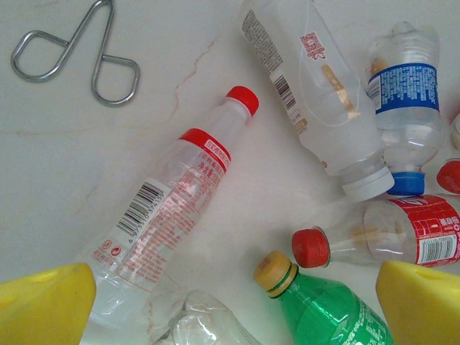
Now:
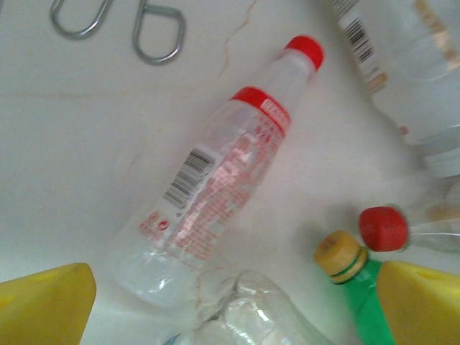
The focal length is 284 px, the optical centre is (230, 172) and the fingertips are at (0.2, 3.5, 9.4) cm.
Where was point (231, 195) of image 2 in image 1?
[177, 223]
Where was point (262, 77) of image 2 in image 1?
[206, 120]
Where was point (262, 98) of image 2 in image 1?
[205, 138]
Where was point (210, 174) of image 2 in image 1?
[159, 204]
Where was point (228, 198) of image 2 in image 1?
[175, 225]
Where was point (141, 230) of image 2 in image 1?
[95, 256]
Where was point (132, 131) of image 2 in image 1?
[88, 166]
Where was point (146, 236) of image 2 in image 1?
[100, 262]
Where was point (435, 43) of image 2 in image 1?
[338, 98]
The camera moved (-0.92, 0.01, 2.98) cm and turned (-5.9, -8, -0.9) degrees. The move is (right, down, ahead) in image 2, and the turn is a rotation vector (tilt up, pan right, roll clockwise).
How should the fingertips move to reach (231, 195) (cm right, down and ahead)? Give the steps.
In image 1: (177, 223)
Lens distortion: small
Without the rotation = (177, 223) rotated by (5.9, 8, 0.9) degrees = (217, 192)
Shift in x = 217 − 231 = -14 px
Pixels from centre = 217 − 230 = -13 px
Depth = (focal length × move right − pixels from centre × move ahead) ÷ shift = (284 × (-0.92) − (-13) × 2.98) ÷ (-14) = (-261.28 − (-38.74)) ÷ (-14) = -222.54 ÷ (-14) = 15.9 cm
Right of the camera = (x − centre x) × depth ÷ focal length = (231 − 230) × 15.9 ÷ 284 = 0.1 cm
Down from the camera = (y − centre y) × depth ÷ focal length = (195 − 172) × 15.9 ÷ 284 = 1.3 cm
From the fingertips = (right, down, depth) − fingertips = (0.1, 1.3, 15.9) − (0.2, 3.5, 9.4) = (-0.1, -2.2, 6.5) cm
Between the fingers? no
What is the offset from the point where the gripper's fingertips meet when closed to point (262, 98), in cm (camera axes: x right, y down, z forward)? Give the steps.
In image 1: (205, 138)
Lens distortion: small
Without the rotation = (205, 138) rotated by (5.9, 8, 0.9) degrees = (245, 108)
Shift in x = 245 − 262 = -17 px
Pixels from centre = 245 − 230 = 15 px
Depth = (focal length × move right − pixels from centre × move ahead) ÷ shift = (284 × (-0.92) − 15 × 2.98) ÷ (-17) = (-261.28 − 44.7) ÷ (-17) = -305.98 ÷ (-17) = 18.0 cm
Right of the camera = (x − centre x) × depth ÷ focal length = (262 − 230) × 18.0 ÷ 284 = 2.0 cm
Down from the camera = (y − centre y) × depth ÷ focal length = (98 − 172) × 18.0 ÷ 284 = -4.7 cm
From the fingertips = (right, down, depth) − fingertips = (2.0, -4.7, 18.0) − (0.2, 3.5, 9.4) = (1.8, -8.2, 8.6) cm
Between the fingers? no
